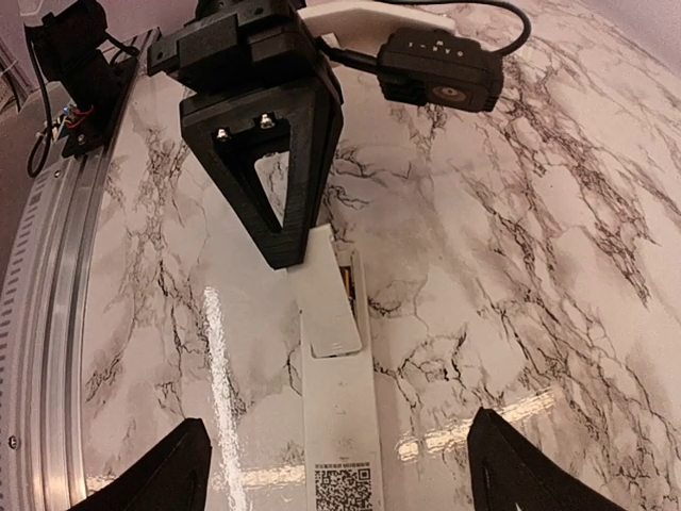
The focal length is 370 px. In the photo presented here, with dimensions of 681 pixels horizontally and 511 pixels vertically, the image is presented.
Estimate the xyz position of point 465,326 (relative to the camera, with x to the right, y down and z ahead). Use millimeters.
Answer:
(75, 41, 194)

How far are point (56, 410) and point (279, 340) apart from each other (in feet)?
0.579

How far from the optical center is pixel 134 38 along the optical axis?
0.500m

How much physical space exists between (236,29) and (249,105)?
0.108 ft

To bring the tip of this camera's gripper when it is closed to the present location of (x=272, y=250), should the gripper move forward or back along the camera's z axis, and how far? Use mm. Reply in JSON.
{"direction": "forward", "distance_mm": 62}

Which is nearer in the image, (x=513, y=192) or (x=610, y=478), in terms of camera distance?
(x=610, y=478)

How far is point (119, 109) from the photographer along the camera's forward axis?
1.178ft

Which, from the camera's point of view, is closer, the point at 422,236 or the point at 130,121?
the point at 422,236

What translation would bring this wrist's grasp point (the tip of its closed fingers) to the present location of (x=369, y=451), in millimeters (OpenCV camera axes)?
(15, 39, 55)

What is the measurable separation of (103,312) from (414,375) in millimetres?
214

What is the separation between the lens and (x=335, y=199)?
25.0 cm

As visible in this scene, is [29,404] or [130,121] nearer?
[29,404]

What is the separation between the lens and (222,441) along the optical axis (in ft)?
0.582

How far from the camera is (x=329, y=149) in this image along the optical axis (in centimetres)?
16.6

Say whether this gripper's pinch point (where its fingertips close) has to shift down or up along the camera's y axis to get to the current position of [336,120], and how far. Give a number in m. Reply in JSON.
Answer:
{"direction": "up", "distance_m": 0.114}

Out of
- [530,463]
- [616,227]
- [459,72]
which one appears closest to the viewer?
[530,463]

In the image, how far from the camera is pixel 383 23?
0.134 m

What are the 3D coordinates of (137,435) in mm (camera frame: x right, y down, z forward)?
(-118, 111, 182)

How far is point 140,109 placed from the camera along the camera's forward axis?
14.01 inches

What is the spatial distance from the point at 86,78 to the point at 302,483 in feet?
1.456

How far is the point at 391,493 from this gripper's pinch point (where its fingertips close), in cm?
9.6

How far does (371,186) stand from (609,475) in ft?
0.784

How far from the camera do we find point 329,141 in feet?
0.539

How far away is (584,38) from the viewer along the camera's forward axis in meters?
0.343

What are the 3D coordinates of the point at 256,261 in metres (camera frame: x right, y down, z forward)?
(-0.048, 0.005, 0.232)

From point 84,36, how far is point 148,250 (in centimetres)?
26.6

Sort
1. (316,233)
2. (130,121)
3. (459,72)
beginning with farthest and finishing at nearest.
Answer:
1. (130,121)
2. (316,233)
3. (459,72)
